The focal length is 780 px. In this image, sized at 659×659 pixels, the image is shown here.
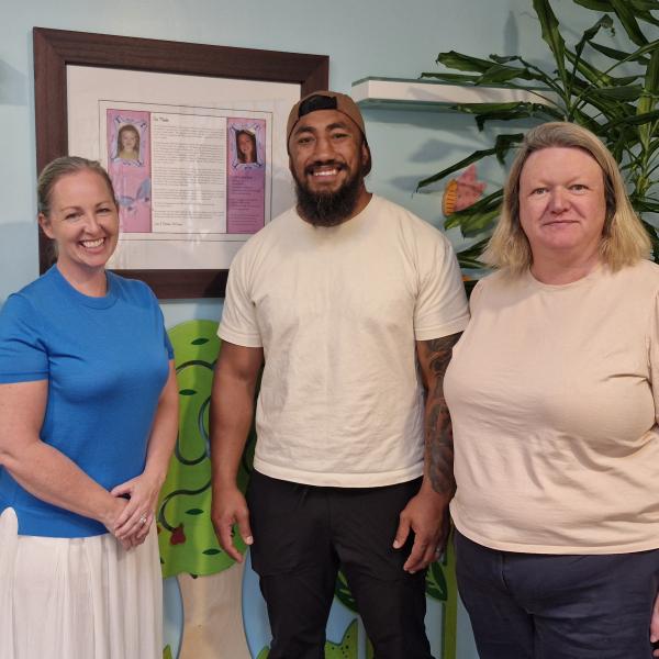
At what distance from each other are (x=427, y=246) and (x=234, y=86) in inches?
26.6

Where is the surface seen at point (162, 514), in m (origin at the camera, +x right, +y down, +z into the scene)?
(-0.45, 0.50, 2.10)

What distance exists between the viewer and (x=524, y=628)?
1518 millimetres

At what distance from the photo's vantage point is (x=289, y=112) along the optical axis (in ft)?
6.86

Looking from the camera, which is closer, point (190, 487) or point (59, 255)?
point (59, 255)

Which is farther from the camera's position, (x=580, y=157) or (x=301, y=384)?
(x=301, y=384)

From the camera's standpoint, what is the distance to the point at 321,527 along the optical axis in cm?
182

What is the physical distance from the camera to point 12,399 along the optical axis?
145cm

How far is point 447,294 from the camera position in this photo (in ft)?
6.00

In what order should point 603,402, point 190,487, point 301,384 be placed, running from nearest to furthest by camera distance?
point 603,402 < point 301,384 < point 190,487

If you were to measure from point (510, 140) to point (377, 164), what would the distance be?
0.37 m

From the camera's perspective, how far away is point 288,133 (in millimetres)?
1910

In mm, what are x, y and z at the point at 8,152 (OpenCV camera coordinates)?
(-766, -423, 1856)

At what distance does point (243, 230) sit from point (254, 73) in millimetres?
409

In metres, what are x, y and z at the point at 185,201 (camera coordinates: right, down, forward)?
(-0.38, -0.33, 2.04)

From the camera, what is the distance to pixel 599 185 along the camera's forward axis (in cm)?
145

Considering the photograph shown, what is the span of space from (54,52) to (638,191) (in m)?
1.43

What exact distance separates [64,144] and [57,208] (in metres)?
0.40

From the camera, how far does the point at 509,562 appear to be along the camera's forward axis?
4.83 ft

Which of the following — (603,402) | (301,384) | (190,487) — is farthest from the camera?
(190,487)

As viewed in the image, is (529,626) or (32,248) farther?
(32,248)

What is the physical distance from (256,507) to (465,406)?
632 mm

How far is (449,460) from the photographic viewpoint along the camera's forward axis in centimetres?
177
